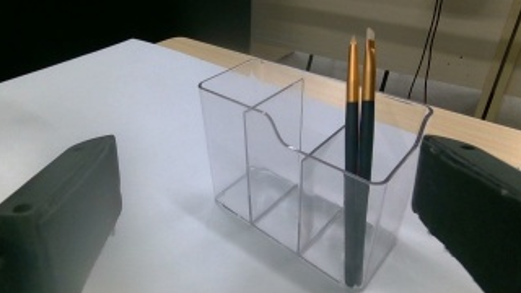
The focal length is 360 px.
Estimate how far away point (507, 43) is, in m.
1.18
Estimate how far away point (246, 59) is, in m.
0.59
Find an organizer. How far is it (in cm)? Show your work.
Position in the image: (261, 174)
Opposite edges: (276, 239), (323, 76)
Size in the image = √((323 - 276)² + (239 - 76)²) = 170 px
True size ≈ 11.2 cm
Distance from the camera = focal length × true size / size in the image = 360 × 11.2 / 170 = 23.7 cm
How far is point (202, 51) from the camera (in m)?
0.64
